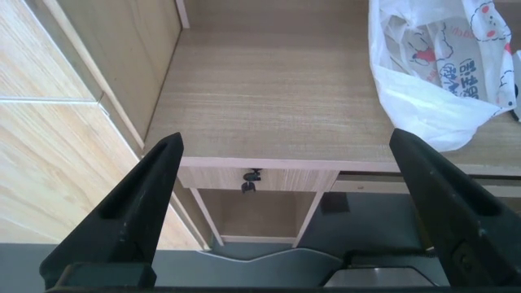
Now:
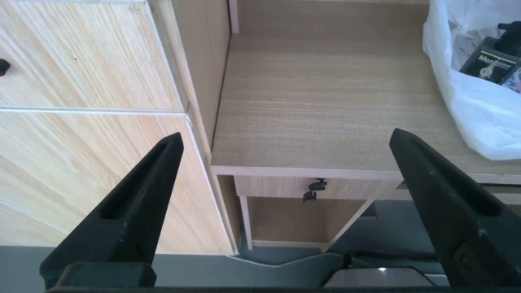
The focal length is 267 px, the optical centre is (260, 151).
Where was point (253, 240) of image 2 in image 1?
[222, 235]
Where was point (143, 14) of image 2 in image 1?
[17, 0]
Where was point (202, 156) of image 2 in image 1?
[132, 146]
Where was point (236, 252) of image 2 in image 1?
[206, 247]
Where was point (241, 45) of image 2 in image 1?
[190, 39]
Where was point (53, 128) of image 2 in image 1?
out of view
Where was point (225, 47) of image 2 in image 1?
[170, 41]
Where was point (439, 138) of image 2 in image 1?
[372, 129]
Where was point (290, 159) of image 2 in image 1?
[220, 149]
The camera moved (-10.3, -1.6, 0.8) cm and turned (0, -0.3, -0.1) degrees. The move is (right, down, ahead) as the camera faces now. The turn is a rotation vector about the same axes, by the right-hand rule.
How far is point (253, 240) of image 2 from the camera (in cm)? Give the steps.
In image 1: (222, 235)
Lens distortion: small
With the camera's turn undone = (222, 235) rotated by (0, 0.3, 0.1) degrees = (223, 235)
Shift in x = 223 - 253 = -30 px
Pixels from centre = 223 - 260 = -37 px
Depth = (focal length * move right - pixels from centre * move ahead) / shift = (267 * (-10.3) - (-37) * 0.8) / (-30) = (-2750.1 - (-29.6)) / (-30) = -2720.5 / (-30) = 90.7 cm
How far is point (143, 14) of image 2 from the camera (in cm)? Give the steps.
In image 1: (17, 0)
Lens distortion: small
With the camera's turn undone = (17, 0) rotated by (0, 0.3, 0.1) degrees = (20, 0)
Shift in x = 20 - 143 = -123 px
Pixels from centre = 20 - 260 = -240 px
Depth = (focal length * move right - pixels from centre * move ahead) / shift = (267 * (-10.3) - (-240) * 0.8) / (-123) = (-2750.1 - (-192)) / (-123) = -2558.1 / (-123) = 20.8 cm
